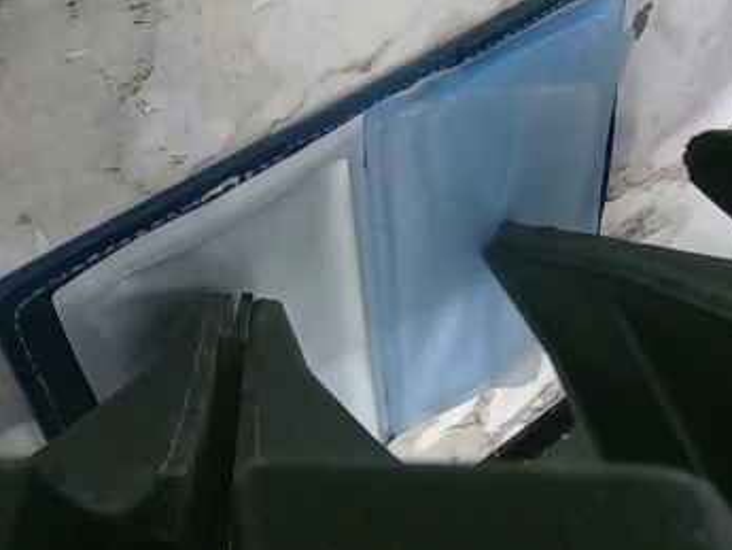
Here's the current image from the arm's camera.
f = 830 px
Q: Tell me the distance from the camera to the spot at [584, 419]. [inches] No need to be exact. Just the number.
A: 7
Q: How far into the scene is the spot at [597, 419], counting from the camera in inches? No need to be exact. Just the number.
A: 7
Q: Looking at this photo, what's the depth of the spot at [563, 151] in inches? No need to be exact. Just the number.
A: 8
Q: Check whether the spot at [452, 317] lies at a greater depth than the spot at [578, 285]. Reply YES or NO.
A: YES
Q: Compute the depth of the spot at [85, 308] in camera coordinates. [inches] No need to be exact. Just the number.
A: 5
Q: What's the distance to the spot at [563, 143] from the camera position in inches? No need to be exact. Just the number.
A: 8
